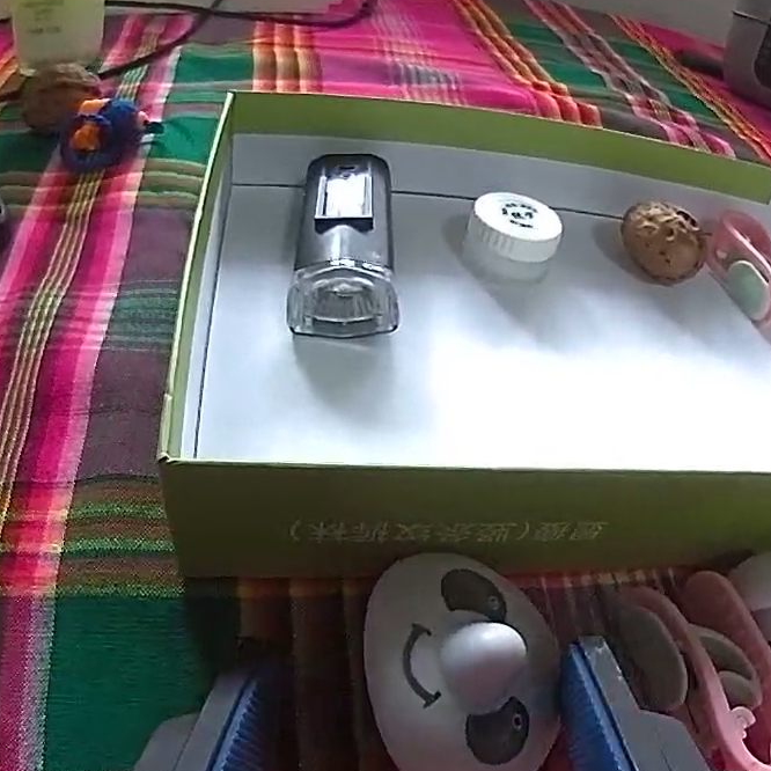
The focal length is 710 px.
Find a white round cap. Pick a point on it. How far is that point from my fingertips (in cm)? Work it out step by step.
Where the fingertips would meet: pixel (417, 659), depth ≈ 13.1 cm
White round cap: pixel (512, 237), depth ≈ 19.0 cm
Ahead = object depth − fingertip depth = 19.0 − 13.1 = 5.9 cm
Right of the fingertips ≈ 2.6 cm
Down from the fingertips ≈ -10.0 cm
Distance = √(ahead² + right² + down²) = √(5.9² + 2.6² + (-10.0)²) = 11.9 cm
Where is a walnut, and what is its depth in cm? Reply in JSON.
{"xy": [665, 240], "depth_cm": 20.5}
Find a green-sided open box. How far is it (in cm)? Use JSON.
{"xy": [581, 515], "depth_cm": 12.8}
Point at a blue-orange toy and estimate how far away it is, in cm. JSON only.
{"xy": [101, 127], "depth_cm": 20.9}
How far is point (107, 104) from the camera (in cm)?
20.9
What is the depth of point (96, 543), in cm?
13.5
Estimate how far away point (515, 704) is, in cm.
11.1
